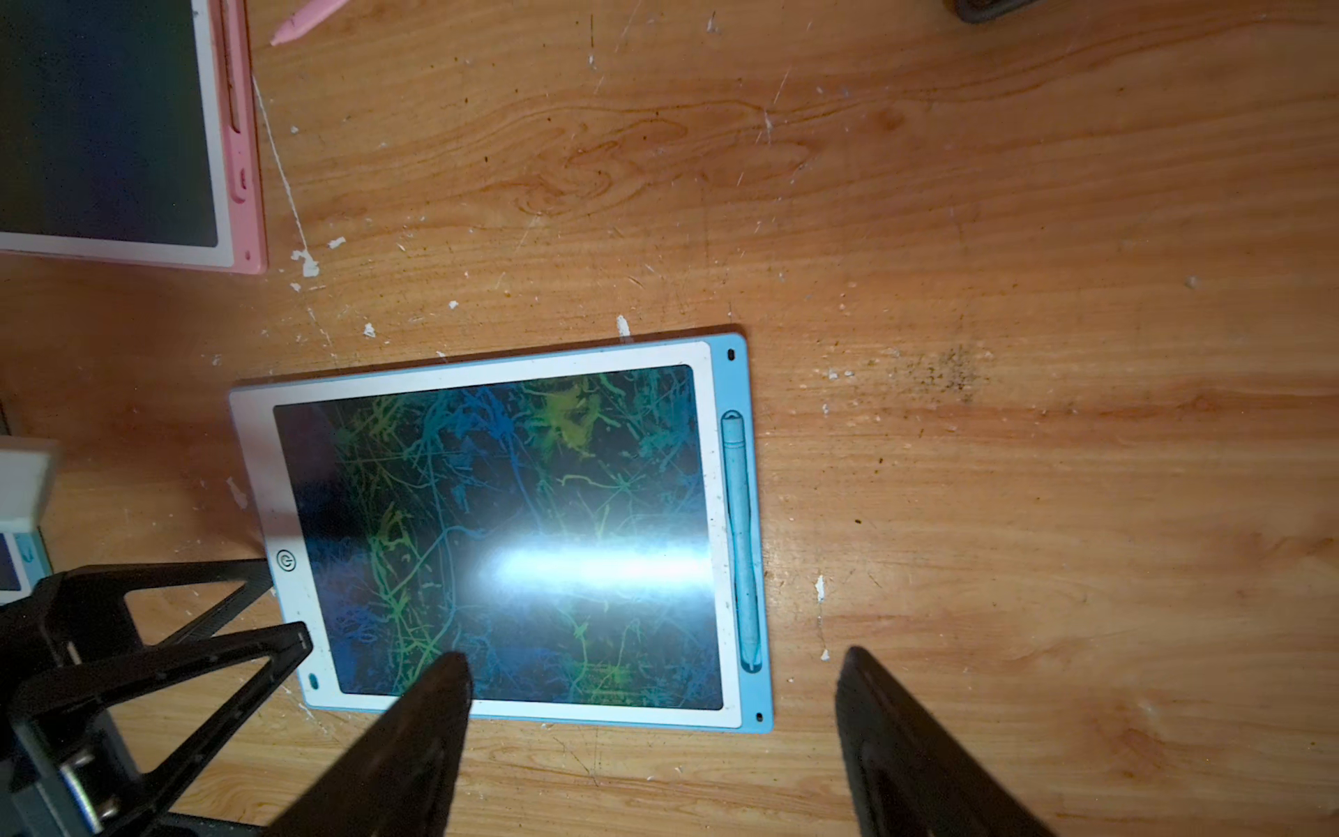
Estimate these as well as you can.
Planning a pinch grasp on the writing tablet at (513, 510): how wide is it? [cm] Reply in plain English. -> To fit around the writing tablet at (513, 510), the fingers should spread 18.8 centimetres.
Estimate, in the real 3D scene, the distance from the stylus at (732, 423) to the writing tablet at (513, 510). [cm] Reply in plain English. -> The distance separating the stylus at (732, 423) and the writing tablet at (513, 510) is roughly 12.1 centimetres.
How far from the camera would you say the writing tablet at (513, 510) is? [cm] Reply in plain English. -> The distance between the lens and the writing tablet at (513, 510) is 24.3 centimetres.
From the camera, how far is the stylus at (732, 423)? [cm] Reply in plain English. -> The estimated depth of the stylus at (732, 423) from the camera is 21.3 centimetres.
